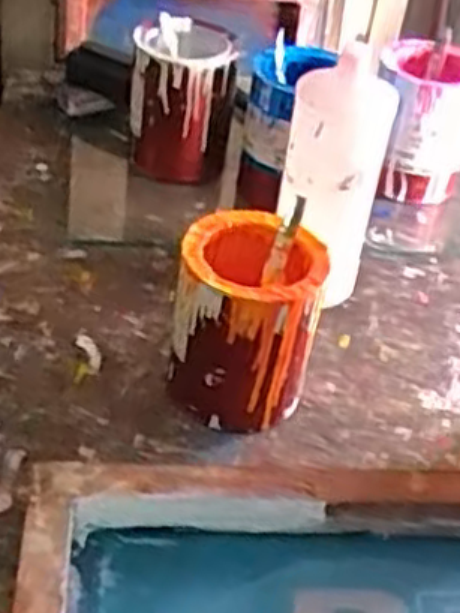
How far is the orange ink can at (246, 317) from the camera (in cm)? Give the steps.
Edge pixels: (247, 209), (247, 432)
True size ~ 17.7 cm
Size in pixels = 432 - 209 = 223 px
Focal length ~ 940 px
Depth = focal length * true size / size in pixels = 940 * 17.7 / 223 = 74.6 cm
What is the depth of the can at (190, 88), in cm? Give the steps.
Edge pixels: (188, 16), (166, 182)
True size ~ 18.0 cm
Size in pixels = sqrt((188 - 166)**2 + (182 - 16)**2) = 167 px
Depth = focal length * true size / size in pixels = 940 * 18.0 / 167 = 101.3 cm
